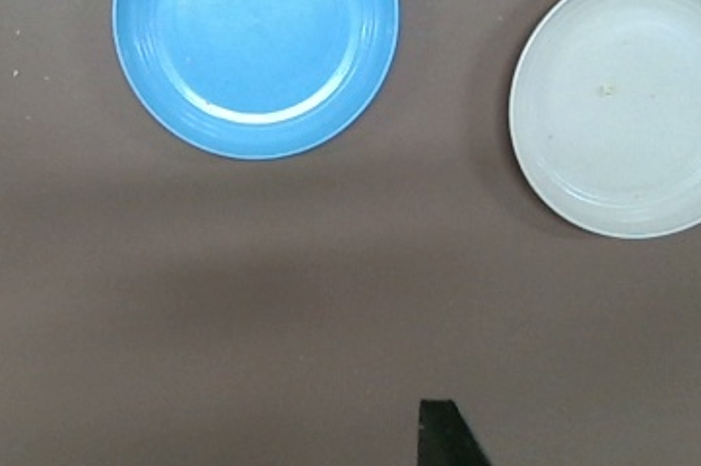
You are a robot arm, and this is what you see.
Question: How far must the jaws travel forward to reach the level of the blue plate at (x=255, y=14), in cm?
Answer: 38.8 cm

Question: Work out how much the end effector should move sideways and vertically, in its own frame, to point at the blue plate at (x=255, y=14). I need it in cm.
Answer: Right: 1.5 cm, up: 11.2 cm

